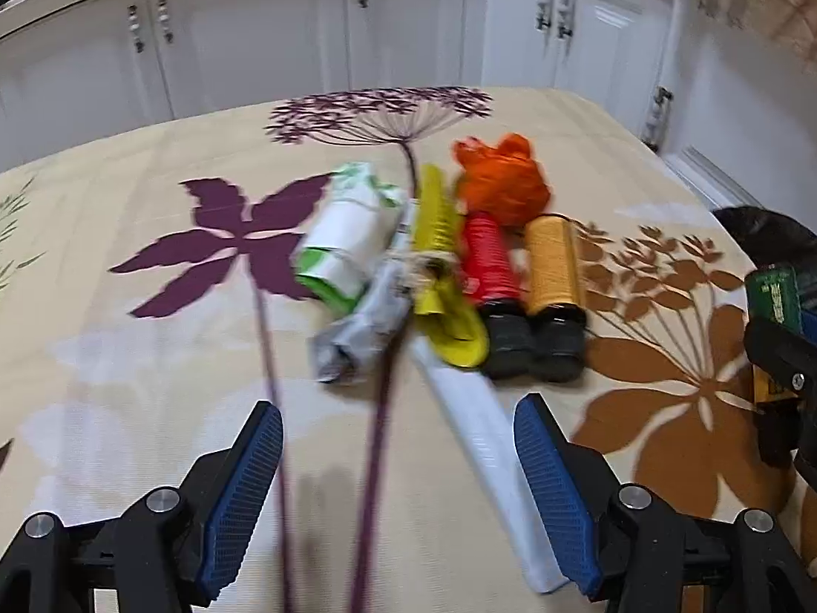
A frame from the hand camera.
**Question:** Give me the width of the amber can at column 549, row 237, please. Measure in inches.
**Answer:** Approximately 0.8 inches.

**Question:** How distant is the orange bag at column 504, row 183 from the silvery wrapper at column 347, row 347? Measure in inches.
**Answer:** They're about 4.1 inches apart.

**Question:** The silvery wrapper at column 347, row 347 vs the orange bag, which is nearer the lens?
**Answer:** the silvery wrapper

